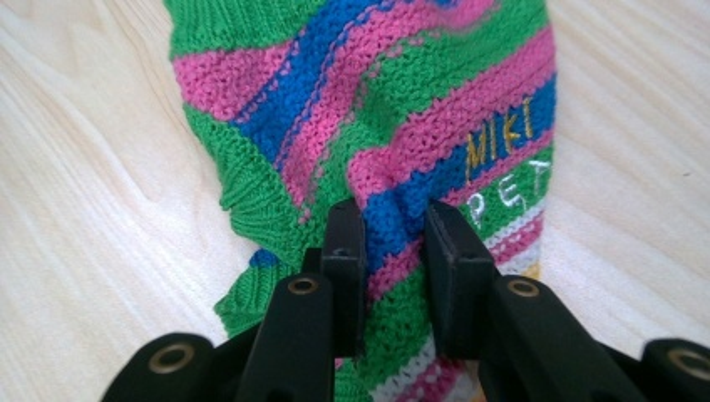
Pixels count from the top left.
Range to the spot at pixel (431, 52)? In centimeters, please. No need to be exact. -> It's about 10 cm away.
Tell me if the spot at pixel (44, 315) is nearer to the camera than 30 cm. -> yes
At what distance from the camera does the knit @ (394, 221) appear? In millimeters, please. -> Around 94 mm.
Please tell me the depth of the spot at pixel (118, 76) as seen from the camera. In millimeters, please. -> Depth: 158 mm.
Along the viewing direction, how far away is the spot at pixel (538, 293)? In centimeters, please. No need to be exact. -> The spot at pixel (538, 293) sits about 7 cm away.
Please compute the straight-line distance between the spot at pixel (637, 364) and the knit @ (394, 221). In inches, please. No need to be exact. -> 2 in or so.
